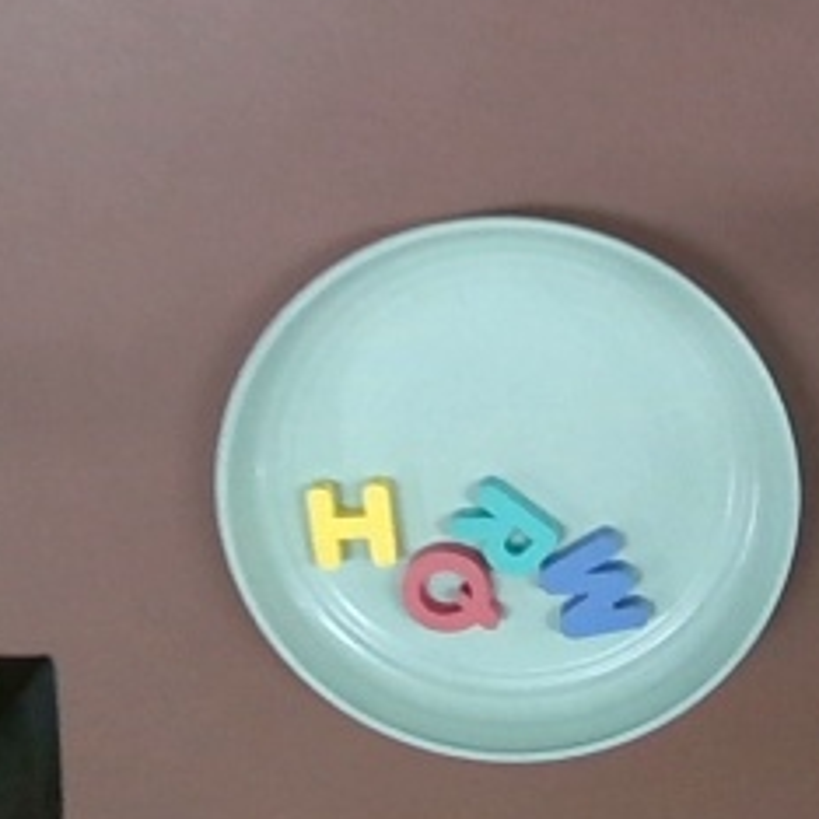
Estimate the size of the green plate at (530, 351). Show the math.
Actual size: about 19.8 cm
Opposite edges: (218, 488), (796, 488)
Size in pixels = 796 - 218 = 578 px
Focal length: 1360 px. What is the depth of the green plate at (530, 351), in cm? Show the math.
Depth = focal length * actual size / size in pixels = 1360 * 19.8 / 578 = 46.6 cm
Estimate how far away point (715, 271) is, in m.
0.473
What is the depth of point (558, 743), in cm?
48.7
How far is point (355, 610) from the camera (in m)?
0.495
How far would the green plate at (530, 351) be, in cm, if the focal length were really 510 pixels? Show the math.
Depth = focal length * actual size / size in pixels = 510 * 19.8 / 578 = 17.5 cm
